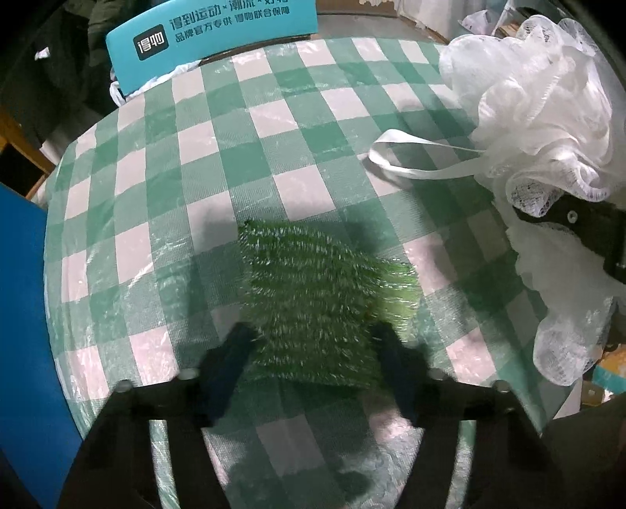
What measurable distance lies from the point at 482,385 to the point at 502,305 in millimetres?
57

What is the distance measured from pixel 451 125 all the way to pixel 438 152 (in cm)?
4.6

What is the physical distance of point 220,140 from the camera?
0.481ft

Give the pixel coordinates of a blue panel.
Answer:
(23, 314)

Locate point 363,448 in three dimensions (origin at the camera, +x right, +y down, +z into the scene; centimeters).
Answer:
(2.9, 10.2, 10.2)

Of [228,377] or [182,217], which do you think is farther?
[182,217]

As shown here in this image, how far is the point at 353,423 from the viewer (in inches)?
4.25

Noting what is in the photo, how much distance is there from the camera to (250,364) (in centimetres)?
11.3

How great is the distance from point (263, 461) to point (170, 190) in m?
0.179

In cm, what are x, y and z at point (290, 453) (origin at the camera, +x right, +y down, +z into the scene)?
(-1.1, 10.5, 10.2)

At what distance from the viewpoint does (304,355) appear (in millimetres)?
114

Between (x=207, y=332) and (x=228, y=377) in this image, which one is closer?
(x=228, y=377)

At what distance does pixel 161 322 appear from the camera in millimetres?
118

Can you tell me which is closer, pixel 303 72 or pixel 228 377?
pixel 228 377

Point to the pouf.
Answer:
(548, 118)

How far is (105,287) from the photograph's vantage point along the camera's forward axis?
0.376 feet

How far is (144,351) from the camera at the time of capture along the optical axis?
0.111 m

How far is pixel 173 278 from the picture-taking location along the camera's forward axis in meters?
0.125

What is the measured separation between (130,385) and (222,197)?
0.386 ft

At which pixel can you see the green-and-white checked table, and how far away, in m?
(202,156), 0.143 m

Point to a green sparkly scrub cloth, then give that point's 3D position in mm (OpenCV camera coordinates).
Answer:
[317, 297], at (3, 17, 120)
